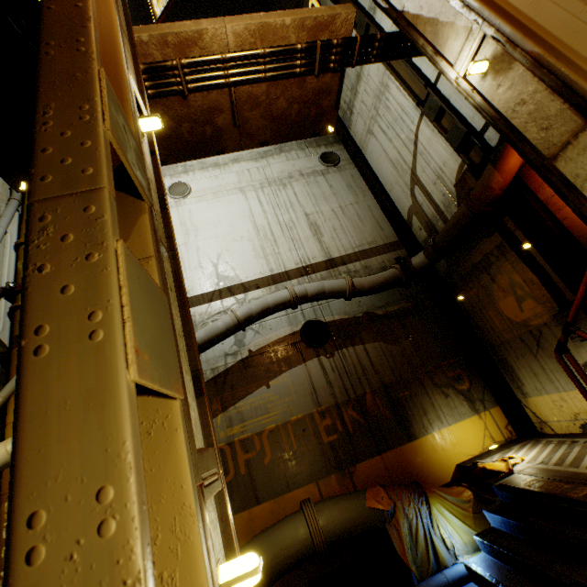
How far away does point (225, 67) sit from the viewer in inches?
175

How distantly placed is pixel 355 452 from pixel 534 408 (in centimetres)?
426

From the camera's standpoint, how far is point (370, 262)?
930 cm

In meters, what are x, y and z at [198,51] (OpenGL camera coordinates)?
(-1.36, 3.47, -4.21)

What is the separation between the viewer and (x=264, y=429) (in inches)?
279

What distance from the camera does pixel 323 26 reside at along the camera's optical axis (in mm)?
4441

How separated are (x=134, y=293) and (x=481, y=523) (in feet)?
24.0

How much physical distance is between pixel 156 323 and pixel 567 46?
3.71 metres

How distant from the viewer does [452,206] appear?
746cm

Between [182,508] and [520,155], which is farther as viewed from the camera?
[520,155]

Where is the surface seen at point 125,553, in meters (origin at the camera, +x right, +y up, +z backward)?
(-0.34, -0.53, -0.60)

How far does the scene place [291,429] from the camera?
7.10m

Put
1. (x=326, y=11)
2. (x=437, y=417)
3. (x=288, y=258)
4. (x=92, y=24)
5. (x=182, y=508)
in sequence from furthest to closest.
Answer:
(x=288, y=258)
(x=437, y=417)
(x=326, y=11)
(x=92, y=24)
(x=182, y=508)

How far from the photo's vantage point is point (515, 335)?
6723mm

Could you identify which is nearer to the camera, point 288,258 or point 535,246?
point 535,246

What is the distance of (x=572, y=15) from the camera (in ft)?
7.59

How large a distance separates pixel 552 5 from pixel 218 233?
8.50 m

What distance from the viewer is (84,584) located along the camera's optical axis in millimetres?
573

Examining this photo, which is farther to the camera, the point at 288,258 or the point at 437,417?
the point at 288,258

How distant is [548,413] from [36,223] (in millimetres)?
8962

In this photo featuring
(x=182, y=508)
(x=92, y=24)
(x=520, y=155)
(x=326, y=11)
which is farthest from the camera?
(x=326, y=11)

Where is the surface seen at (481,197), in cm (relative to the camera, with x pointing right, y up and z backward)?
(368, 187, -572)

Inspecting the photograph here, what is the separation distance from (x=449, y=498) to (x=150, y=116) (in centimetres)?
764
